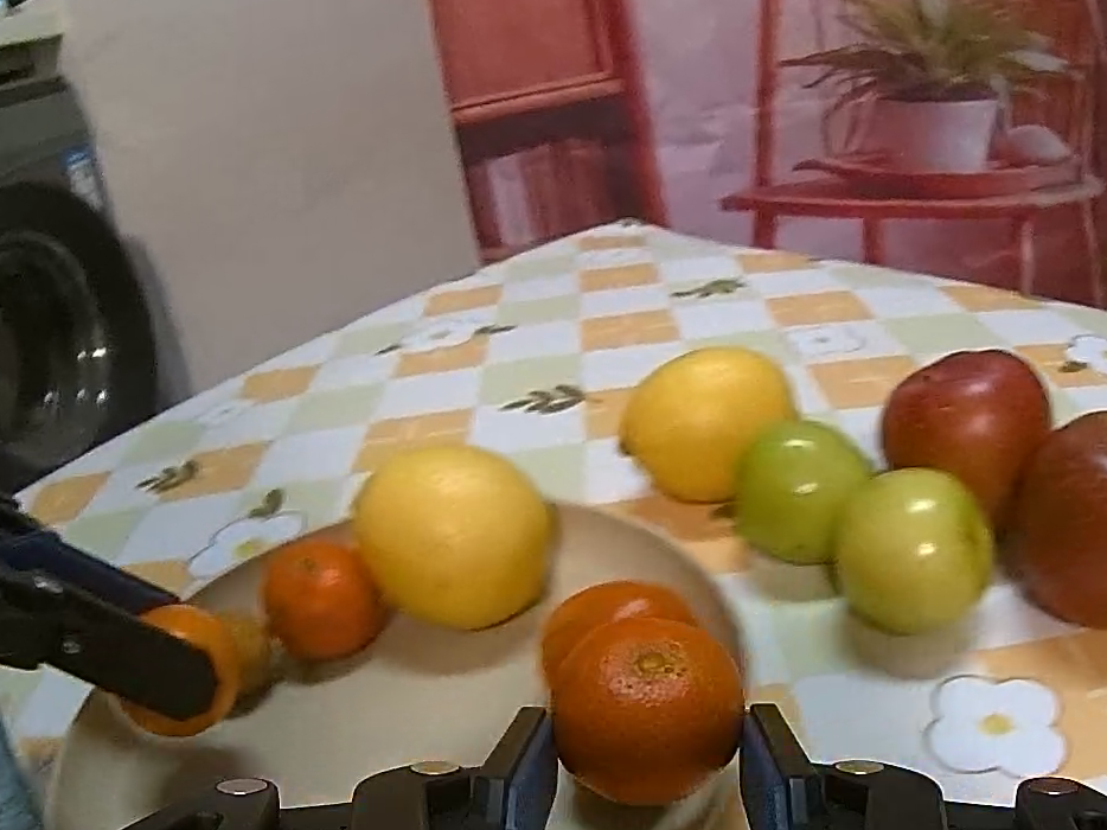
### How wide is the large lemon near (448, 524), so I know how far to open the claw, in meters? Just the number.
0.060

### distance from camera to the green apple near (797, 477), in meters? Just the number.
0.270

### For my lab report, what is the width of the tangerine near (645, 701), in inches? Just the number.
1.2

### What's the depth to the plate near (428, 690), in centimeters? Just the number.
25.1

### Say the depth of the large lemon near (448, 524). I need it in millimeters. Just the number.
248

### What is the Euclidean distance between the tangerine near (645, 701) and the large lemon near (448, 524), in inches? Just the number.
5.1

